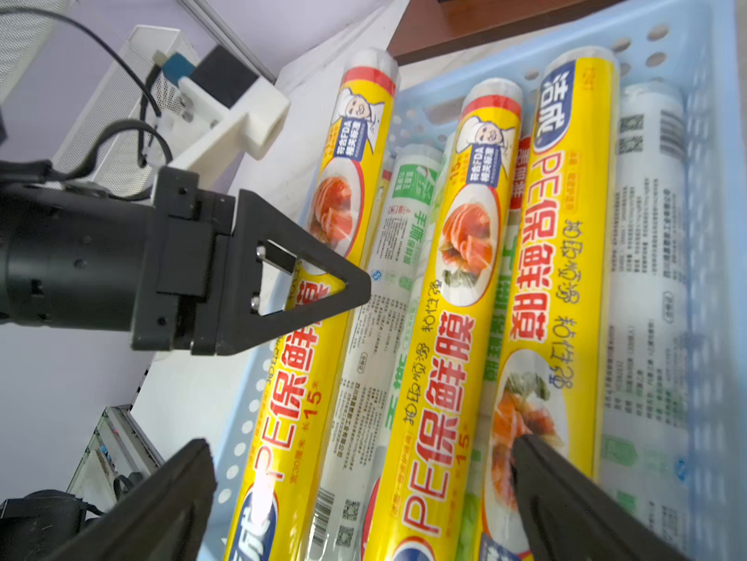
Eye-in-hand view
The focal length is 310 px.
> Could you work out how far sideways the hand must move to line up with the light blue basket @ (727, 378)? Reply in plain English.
Close to 11.5 cm to the right.
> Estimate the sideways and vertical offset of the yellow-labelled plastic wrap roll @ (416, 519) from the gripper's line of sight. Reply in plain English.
Slide 2.4 cm to the right and 6.1 cm down.
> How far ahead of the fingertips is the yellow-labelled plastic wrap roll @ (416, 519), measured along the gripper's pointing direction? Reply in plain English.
1.5 cm along the approach axis.
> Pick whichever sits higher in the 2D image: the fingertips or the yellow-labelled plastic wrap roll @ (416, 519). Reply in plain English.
The fingertips are higher in the 2D image.
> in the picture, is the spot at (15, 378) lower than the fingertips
No.
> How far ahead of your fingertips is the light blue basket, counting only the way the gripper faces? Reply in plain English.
1.3 cm from the fingertips.
